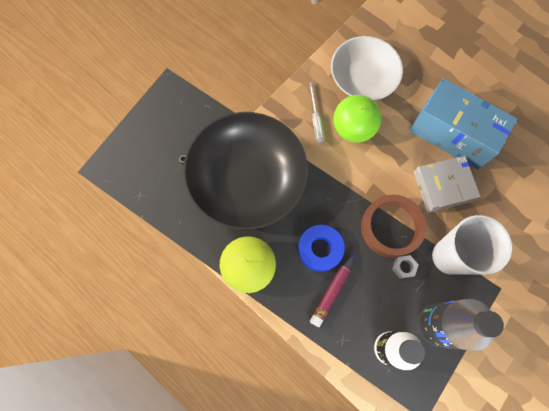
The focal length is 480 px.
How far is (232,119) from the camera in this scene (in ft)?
2.486

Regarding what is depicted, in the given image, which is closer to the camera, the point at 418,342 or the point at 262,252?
the point at 418,342

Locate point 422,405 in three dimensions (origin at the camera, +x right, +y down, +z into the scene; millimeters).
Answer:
(216, 292, 695)

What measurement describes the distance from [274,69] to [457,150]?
0.998 metres

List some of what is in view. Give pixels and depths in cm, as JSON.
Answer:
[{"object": "box", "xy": [446, 184], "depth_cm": 75.1}, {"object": "bottle", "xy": [459, 324], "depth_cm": 58.8}]

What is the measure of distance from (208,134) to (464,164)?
0.411m

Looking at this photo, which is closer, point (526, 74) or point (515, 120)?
point (515, 120)

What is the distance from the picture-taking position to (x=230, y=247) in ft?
2.248

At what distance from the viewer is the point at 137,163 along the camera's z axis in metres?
0.780

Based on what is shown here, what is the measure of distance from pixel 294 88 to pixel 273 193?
0.636 ft

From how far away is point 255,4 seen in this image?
1.706 metres

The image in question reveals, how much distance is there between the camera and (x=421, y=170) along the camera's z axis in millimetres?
756

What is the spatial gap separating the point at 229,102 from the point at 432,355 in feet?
3.718

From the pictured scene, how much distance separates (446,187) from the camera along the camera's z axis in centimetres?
75.0

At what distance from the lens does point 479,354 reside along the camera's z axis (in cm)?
71.4

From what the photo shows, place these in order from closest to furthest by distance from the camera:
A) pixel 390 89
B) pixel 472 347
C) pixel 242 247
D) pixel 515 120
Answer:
pixel 472 347
pixel 242 247
pixel 515 120
pixel 390 89

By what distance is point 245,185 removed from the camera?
769mm

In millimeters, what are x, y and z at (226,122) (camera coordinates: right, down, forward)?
(-76, -132, 760)
